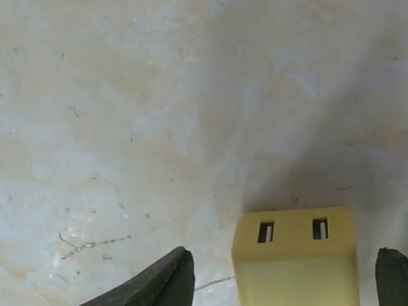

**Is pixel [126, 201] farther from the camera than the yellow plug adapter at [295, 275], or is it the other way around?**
Pixel [126, 201].

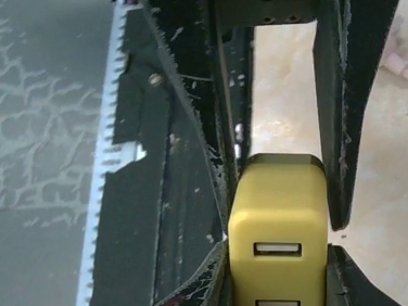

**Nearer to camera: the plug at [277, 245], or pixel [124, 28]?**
The plug at [277, 245].

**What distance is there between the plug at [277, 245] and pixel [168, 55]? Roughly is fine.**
56 mm.

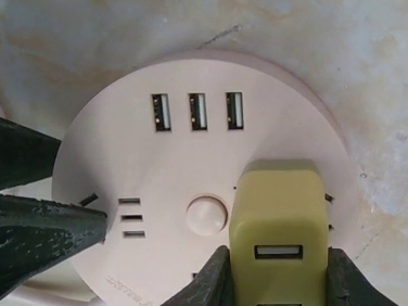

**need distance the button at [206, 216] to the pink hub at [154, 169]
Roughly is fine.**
24 mm.

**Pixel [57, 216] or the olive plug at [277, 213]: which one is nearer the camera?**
The olive plug at [277, 213].

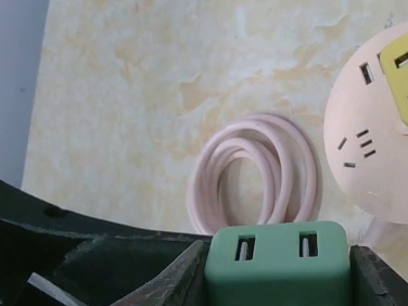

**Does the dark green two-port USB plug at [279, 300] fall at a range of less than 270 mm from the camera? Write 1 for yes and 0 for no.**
1

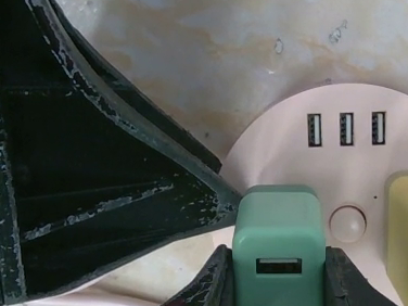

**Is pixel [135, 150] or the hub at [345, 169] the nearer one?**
Pixel [135, 150].

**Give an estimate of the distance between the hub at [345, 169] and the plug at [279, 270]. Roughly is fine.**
63 mm.

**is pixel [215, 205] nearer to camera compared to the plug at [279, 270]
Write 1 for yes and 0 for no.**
0

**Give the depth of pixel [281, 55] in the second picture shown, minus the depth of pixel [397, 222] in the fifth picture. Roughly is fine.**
236 mm.

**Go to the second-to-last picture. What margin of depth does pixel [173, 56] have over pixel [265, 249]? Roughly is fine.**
315 mm.

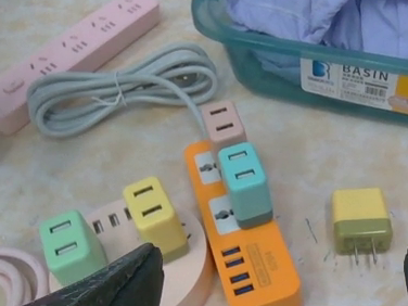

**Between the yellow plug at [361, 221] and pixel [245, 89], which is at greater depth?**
Pixel [245, 89].

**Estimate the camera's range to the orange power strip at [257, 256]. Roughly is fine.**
312 mm.

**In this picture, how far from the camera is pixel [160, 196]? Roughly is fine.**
308 mm.

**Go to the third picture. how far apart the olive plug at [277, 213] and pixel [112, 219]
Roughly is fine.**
76 mm.

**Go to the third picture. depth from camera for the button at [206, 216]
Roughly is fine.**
165 mm.

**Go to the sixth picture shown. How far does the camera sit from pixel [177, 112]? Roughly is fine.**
477 mm.

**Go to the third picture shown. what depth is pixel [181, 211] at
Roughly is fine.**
168 mm.

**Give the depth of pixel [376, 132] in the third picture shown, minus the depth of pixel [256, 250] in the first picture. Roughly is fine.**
29 mm.

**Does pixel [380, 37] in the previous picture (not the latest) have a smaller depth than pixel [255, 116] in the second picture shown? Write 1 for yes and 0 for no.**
1

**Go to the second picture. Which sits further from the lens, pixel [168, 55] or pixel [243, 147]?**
Pixel [243, 147].

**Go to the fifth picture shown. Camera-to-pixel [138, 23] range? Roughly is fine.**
209 mm.

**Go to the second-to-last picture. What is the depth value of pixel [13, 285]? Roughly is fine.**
132 mm.

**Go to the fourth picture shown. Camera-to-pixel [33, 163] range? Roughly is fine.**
661 mm.

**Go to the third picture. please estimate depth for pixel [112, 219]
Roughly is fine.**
173 mm.

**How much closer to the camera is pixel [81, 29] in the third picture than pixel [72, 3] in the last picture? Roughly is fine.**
480 mm.

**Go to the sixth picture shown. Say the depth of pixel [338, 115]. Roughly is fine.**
435 mm.

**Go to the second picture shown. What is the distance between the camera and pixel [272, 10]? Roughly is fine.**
171 mm.

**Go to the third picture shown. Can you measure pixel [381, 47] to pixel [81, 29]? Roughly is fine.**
109 mm.

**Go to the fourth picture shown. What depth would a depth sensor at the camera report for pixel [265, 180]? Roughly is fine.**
319 mm.

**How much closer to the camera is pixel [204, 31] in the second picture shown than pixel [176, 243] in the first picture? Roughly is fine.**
58 mm.

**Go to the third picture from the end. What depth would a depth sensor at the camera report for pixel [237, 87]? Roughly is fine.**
376 mm.

